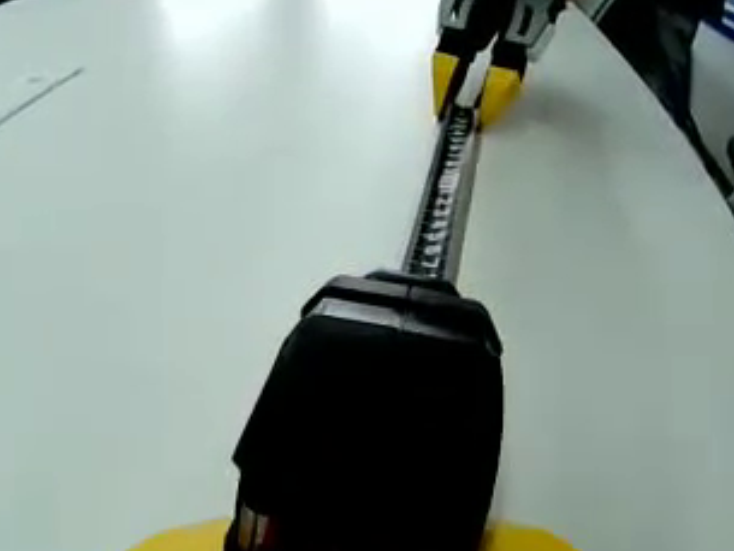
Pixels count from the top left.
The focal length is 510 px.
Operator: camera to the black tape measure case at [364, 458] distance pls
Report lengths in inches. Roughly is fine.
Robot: It's about 3 in away.
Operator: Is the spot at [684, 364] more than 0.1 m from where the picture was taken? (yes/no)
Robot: yes
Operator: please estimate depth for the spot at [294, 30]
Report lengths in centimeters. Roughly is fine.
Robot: About 52 cm from the camera.
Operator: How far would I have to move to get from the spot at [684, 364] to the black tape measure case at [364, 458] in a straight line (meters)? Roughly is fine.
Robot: Roughly 0.19 m in a straight line.
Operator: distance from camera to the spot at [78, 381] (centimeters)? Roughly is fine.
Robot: Around 17 cm.
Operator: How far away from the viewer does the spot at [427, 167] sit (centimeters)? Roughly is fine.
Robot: Looks like 30 cm.
